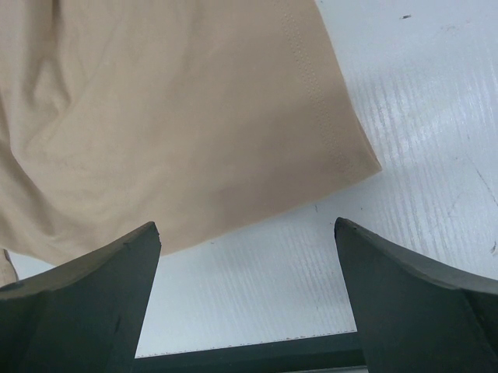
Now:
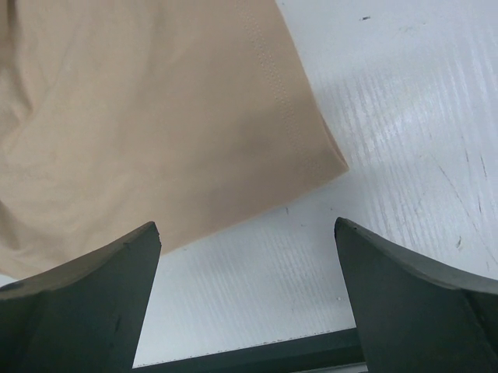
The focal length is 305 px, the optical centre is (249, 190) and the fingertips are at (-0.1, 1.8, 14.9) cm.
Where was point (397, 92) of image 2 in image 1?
[435, 92]
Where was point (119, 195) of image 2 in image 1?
[150, 187]
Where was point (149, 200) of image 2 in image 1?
[179, 192]
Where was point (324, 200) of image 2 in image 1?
[355, 199]
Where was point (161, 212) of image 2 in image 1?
[189, 205]
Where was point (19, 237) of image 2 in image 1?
[54, 223]
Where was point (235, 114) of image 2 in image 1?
[267, 111]
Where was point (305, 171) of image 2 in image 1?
[336, 170]
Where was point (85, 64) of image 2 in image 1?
[123, 58]
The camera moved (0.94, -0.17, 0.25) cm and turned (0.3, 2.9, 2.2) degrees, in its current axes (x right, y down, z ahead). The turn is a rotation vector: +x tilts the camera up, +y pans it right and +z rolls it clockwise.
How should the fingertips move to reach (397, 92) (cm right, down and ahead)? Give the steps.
Same point in image 1: (435, 92)
Lens distortion: small, but the parallax is too slight for a reliable depth
Estimated depth ~ 17.0 cm
Right of the camera = (x - centre x) * depth / focal length = (397 - 249) * 17.0 / 305 = 8.2 cm
Down from the camera = (y - centre y) * depth / focal length = (92 - 190) * 17.0 / 305 = -5.5 cm
From the fingertips = (right, down, depth) - fingertips = (8.2, -5.5, 17.0) - (-0.1, 1.8, 14.9) = (8.3, -7.3, 2.1) cm
Would the fingertips close on that exact spot? no
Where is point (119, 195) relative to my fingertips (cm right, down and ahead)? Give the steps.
Same point in image 1: (150, 187)
Lens distortion: small
Corrected for the turn = (150, 187) rotated by (-0.3, -2.9, -2.2) degrees = (133, 193)
Disparity in x = 133 - 119 = 14 px
Pixels from centre = 133 - 249 = -116 px
Depth = (focal length * move right - pixels from centre * move ahead) / disparity = (305 * 0.94 - (-116) * 0.25) / 14 = (286.7 - (-29)) / 14 = 315.7 / 14 = 22.6 cm
Right of the camera = (x - centre x) * depth / focal length = (119 - 249) * 22.6 / 305 = -9.6 cm
Down from the camera = (y - centre y) * depth / focal length = (195 - 190) * 22.6 / 305 = 0.4 cm
From the fingertips = (right, down, depth) - fingertips = (-9.6, 0.4, 22.6) - (-0.1, 1.8, 14.9) = (-9.5, -1.4, 7.7) cm
Would the fingertips close on that exact spot? no
